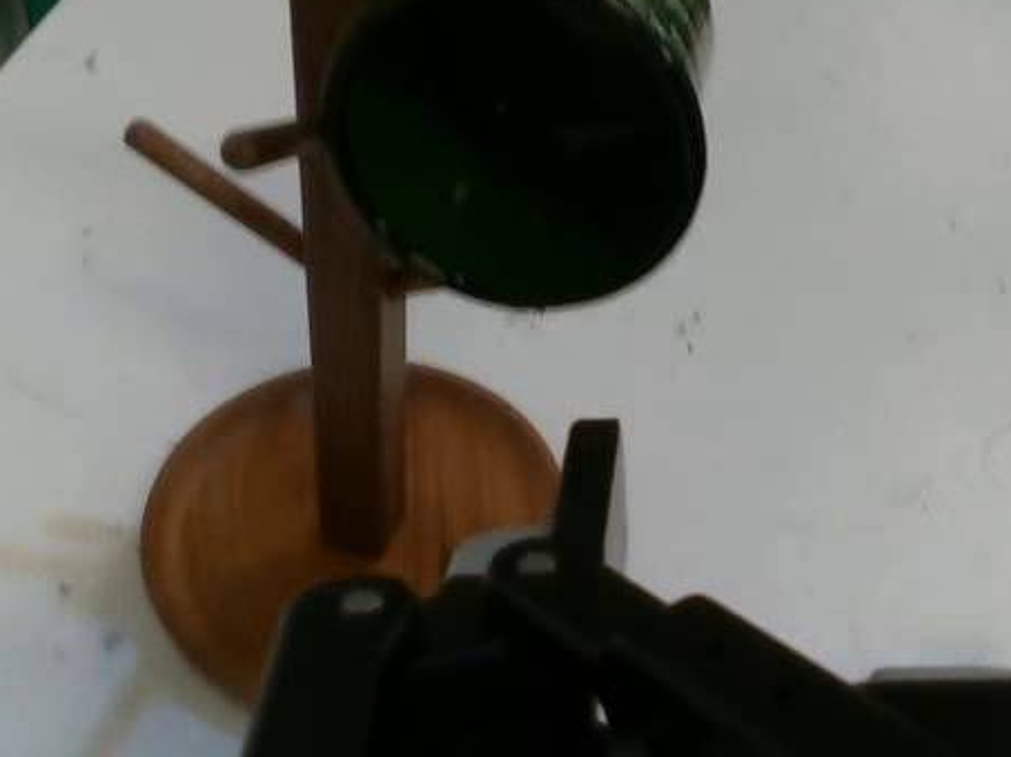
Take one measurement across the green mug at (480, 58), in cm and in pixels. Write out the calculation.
Real span ≈ 8.0 cm
Endpoints: (356, 21), (702, 124)
Span in pixels = sqrt((702 - 356)^2 + (124 - 21)^2) = 361 px
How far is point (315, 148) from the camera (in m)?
0.33
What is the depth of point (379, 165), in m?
0.33
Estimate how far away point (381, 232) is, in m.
0.33
